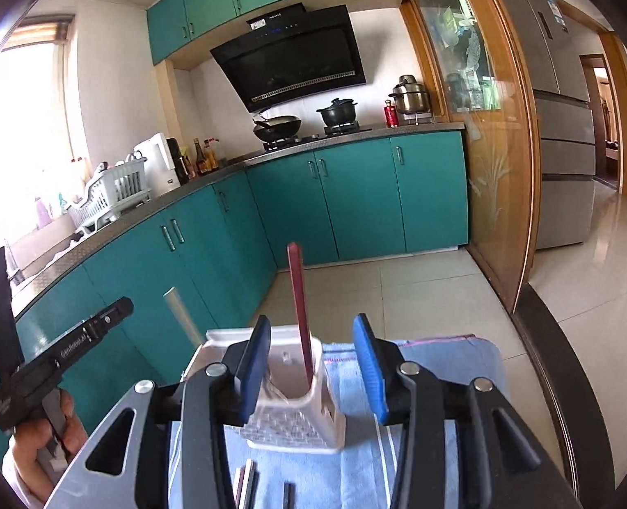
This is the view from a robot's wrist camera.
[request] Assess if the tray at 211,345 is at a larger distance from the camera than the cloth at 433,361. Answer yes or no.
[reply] No
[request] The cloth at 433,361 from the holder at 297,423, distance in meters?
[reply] Approximately 0.222 meters
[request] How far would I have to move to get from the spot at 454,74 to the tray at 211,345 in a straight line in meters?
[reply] Approximately 1.605 meters
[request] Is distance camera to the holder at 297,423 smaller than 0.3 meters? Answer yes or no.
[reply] Yes
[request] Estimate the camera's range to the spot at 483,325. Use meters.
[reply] Approximately 0.896 meters
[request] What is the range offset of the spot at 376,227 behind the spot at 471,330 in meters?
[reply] Approximately 0.561 meters
